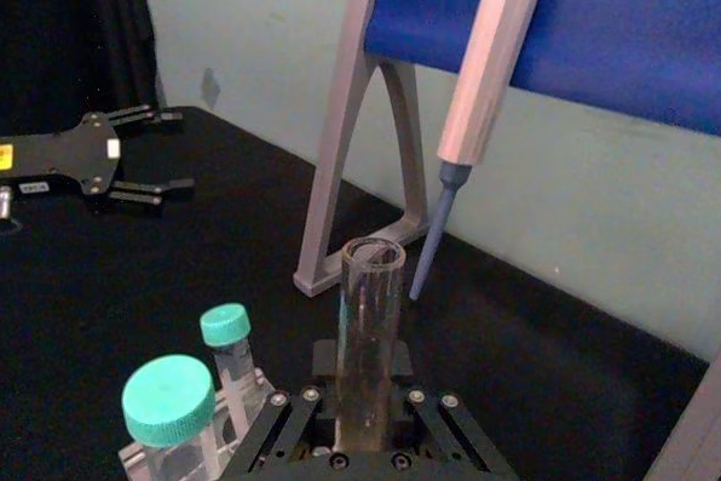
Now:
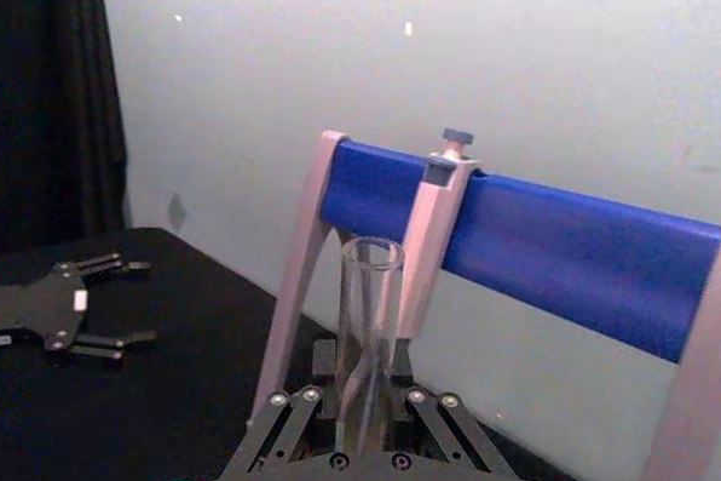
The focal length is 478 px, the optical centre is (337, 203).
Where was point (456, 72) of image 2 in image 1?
out of view
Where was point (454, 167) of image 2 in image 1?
out of view
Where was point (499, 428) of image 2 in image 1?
[555, 282]
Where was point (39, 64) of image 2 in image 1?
out of view
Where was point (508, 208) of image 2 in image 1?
[599, 0]
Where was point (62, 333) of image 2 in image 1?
[98, 179]
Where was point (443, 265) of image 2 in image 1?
[511, 82]
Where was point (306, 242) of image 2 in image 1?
[349, 79]
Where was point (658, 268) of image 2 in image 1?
out of view
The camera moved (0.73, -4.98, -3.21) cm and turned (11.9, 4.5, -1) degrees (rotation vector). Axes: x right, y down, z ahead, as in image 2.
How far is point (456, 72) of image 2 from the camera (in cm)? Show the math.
Match in image 1: out of view, so can't triangulate
Depth: about 42.2 cm
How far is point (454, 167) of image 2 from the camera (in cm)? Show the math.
Match in image 1: out of view, so can't triangulate
Depth: about 28.6 cm
